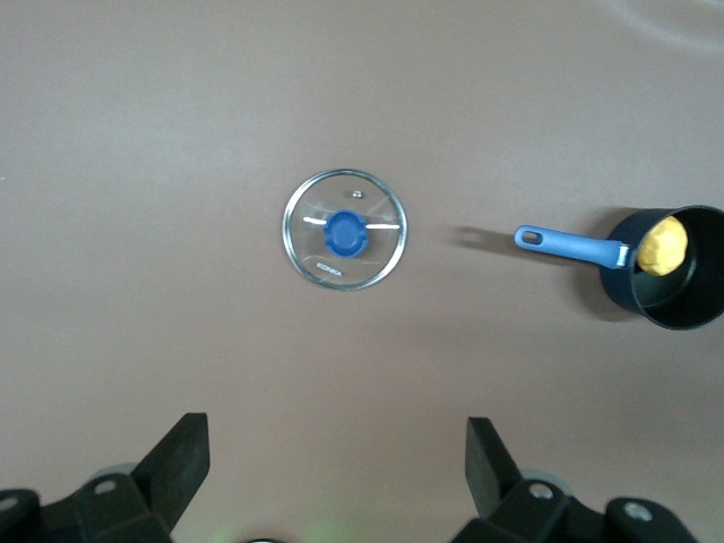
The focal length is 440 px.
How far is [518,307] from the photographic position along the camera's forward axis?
0.659 meters

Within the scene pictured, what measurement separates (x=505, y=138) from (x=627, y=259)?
0.759 ft

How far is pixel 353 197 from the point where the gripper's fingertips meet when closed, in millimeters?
484

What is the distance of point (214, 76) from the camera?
0.579 meters

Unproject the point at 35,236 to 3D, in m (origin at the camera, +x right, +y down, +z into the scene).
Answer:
(-0.452, -0.054, 0.595)

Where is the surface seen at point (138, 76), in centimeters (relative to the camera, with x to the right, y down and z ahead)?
(-29.9, -26.3, 57.2)

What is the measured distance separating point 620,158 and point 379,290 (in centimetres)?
40.1

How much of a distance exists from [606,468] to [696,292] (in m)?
0.314

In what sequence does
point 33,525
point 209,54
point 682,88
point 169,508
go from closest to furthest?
point 33,525 → point 169,508 → point 209,54 → point 682,88

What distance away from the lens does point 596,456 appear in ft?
2.318

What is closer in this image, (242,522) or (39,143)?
(39,143)

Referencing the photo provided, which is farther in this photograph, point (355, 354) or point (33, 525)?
point (355, 354)

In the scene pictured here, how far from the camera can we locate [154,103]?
1.899 feet

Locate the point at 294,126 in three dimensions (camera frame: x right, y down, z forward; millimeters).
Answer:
(-97, -205, 596)

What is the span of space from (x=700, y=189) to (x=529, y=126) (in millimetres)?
283

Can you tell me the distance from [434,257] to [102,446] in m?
0.568

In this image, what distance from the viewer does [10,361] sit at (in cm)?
61.9

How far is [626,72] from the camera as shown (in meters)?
0.617

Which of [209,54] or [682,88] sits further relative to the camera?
[682,88]

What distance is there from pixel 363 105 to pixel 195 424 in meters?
0.540

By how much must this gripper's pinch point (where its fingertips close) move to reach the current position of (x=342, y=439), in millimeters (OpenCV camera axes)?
(-26, 189, 509)

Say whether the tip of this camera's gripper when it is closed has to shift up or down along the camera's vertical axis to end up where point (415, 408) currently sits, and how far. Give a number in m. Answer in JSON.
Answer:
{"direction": "down", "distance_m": 0.142}

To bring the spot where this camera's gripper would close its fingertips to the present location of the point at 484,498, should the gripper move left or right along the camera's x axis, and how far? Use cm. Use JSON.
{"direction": "right", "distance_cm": 4.5}

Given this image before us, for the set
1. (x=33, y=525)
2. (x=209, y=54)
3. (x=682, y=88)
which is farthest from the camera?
(x=682, y=88)

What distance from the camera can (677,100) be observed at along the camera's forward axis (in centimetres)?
62.8

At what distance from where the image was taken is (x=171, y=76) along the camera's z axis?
0.575 meters

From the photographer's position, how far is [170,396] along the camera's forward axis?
0.643 metres
